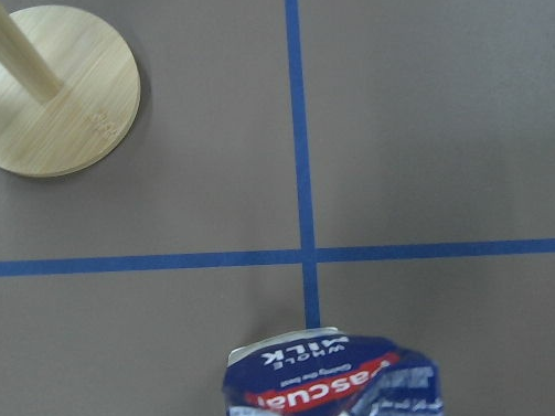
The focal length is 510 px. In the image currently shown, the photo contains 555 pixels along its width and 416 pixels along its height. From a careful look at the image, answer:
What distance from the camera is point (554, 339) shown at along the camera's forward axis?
35.7 cm

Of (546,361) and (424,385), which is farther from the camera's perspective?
(546,361)

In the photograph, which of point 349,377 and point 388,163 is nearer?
point 349,377

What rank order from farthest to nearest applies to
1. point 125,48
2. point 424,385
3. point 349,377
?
point 125,48, point 349,377, point 424,385

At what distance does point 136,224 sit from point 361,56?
0.686 feet

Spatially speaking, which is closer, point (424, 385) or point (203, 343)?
point (424, 385)

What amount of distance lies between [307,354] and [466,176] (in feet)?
0.74

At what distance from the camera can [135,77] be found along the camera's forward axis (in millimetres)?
365

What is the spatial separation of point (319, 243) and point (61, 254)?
0.18m

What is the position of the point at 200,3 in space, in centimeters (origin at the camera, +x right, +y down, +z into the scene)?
(-5.9, -15.7, 39.3)

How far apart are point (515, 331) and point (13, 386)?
0.34 metres

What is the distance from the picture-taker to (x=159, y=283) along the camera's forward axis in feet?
1.15

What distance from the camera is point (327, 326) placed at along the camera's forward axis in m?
0.35

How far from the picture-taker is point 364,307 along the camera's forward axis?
354 millimetres

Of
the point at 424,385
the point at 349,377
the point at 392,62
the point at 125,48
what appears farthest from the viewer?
the point at 392,62

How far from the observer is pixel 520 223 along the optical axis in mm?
373

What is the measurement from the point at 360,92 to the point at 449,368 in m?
0.21

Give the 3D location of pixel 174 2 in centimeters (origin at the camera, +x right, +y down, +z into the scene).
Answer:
(-7.9, -15.7, 39.2)

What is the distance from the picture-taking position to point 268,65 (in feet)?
1.27

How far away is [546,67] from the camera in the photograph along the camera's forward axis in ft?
1.31

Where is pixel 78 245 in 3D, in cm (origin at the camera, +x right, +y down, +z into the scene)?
(-13.6, 2.6, 35.1)

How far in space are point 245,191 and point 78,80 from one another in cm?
14.1

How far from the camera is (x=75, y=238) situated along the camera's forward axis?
1.155 feet
